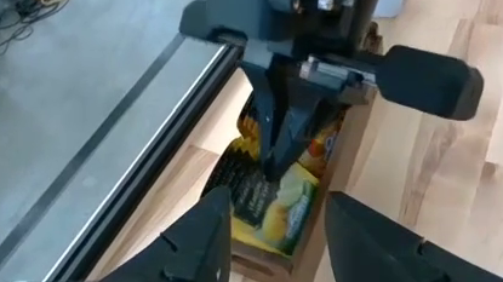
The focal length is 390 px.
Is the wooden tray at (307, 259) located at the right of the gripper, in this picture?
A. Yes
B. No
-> A
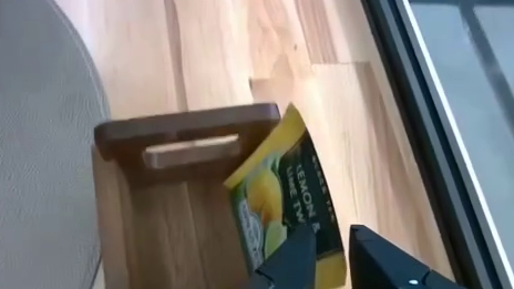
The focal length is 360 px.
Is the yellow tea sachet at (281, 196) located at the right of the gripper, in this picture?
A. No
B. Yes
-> A
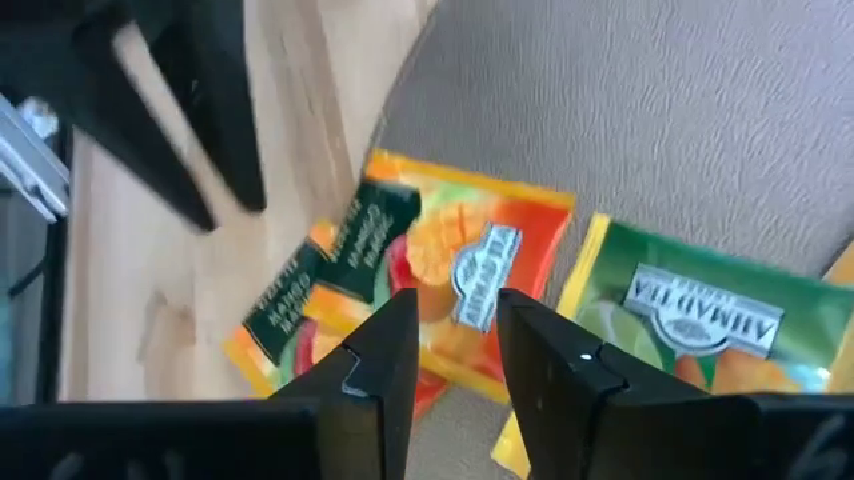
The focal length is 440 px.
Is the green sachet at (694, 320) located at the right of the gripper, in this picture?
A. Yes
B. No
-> A
